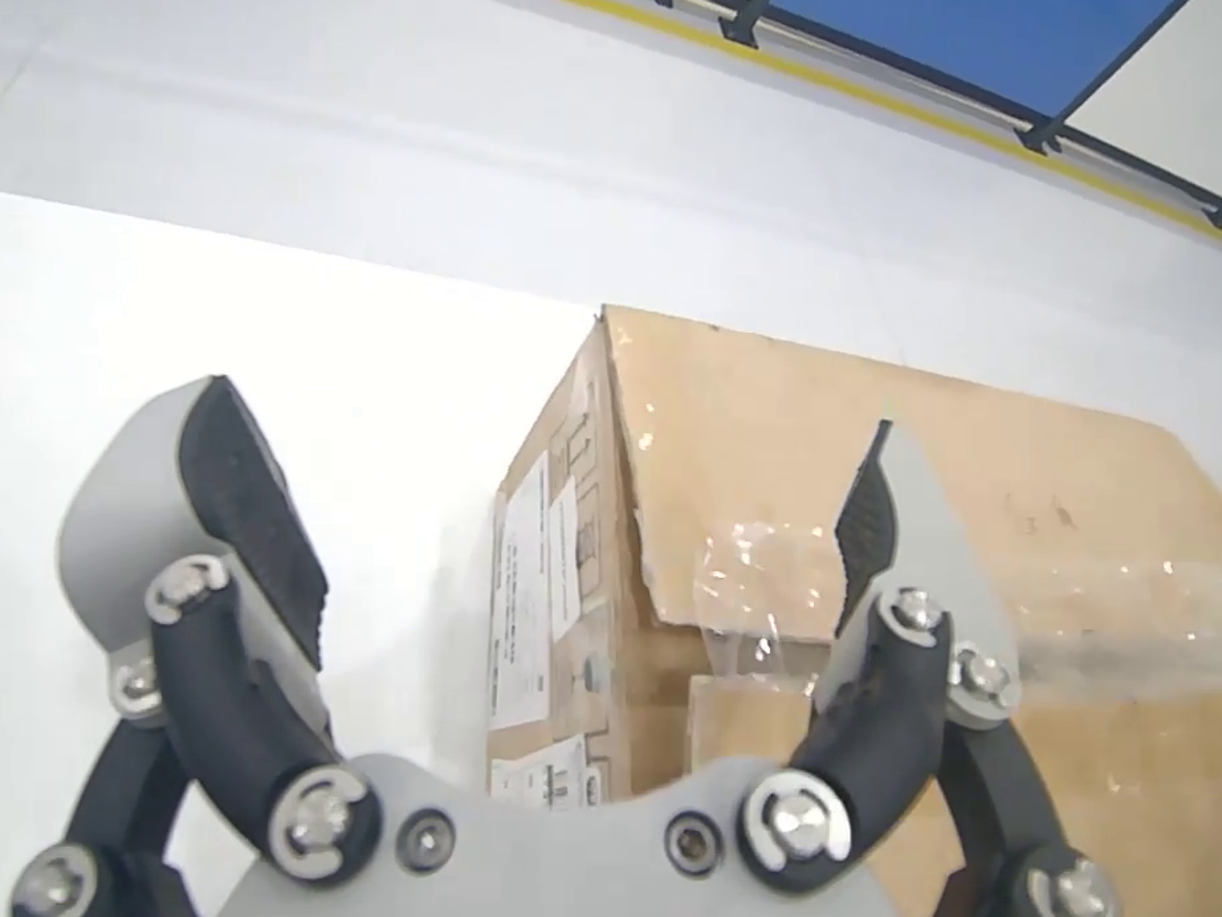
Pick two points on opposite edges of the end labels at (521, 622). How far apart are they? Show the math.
Physical size ≈ 10.0 cm
Edges: (521, 724), (523, 477)
Apparent size = √((523 - 521)² + (724 - 477)²) = 247 px
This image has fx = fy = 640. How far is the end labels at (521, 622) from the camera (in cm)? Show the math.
Distance from the camera = focal length · physical size / apparent size = 640 · 10.0 / 247 = 25.9 cm
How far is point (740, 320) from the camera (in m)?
1.426
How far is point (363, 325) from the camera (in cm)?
37.7
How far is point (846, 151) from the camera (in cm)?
201.4
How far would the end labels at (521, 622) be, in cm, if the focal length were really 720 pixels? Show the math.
Distance from the camera = focal length · physical size / apparent size = 720 · 10.0 / 247 = 29.1 cm
